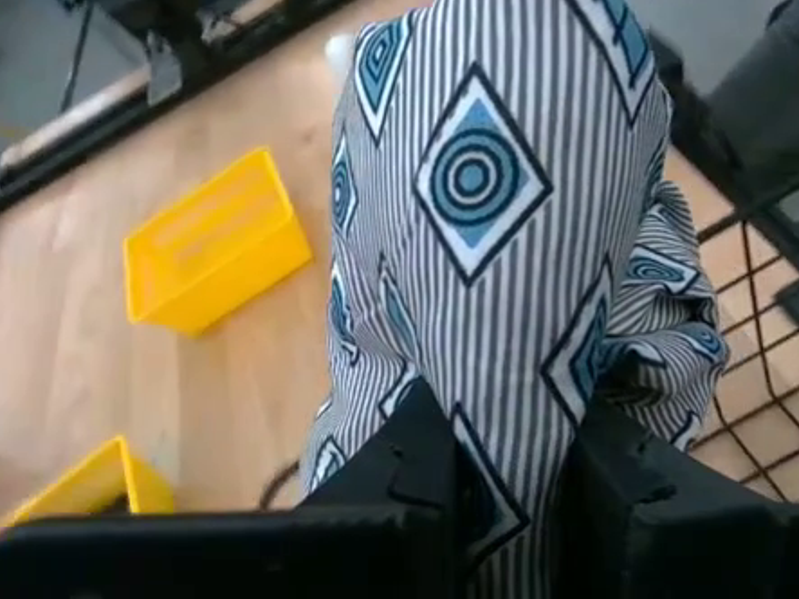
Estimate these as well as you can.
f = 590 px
how wide would u say the yellow tray at column 242, row 217 is
Report lengths in centimetres.
16.1 centimetres.
I want to know how far the yellow tray at column 242, row 217 is from the camera. Report lengths in centimetres.
53.8 centimetres.
